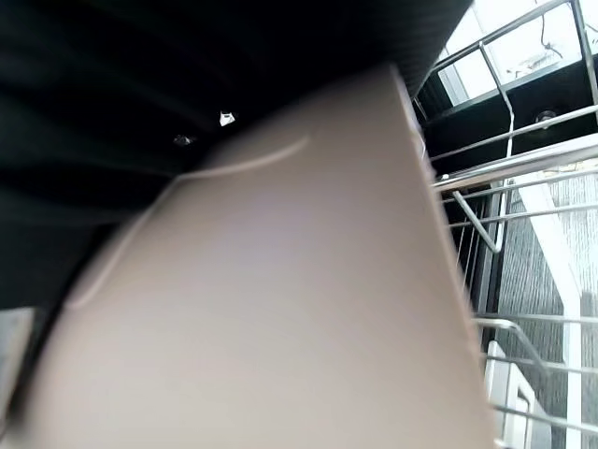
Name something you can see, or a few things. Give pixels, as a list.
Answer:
- beige dish (280, 300)

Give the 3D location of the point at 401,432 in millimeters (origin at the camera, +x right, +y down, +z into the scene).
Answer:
(20, 33, 50)

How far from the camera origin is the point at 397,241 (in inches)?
1.62

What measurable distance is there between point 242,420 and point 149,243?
37 millimetres

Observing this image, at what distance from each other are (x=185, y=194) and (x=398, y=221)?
41 mm

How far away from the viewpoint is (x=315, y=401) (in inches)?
1.45

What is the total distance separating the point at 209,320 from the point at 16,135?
48 millimetres

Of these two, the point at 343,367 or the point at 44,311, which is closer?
the point at 343,367

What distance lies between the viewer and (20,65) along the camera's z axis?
42 millimetres

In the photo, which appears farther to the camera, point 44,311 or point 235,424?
point 44,311

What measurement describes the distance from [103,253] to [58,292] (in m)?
0.013

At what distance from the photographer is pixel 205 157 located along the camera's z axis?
0.061m

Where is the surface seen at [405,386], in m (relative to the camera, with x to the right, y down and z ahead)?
(0.021, 0.026, 0.053)

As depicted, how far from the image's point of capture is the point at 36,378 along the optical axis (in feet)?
0.201

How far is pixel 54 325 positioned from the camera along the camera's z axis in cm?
6.4

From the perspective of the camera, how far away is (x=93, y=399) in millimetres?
53

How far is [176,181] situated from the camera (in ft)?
0.204

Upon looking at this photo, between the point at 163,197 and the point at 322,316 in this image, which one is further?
the point at 163,197
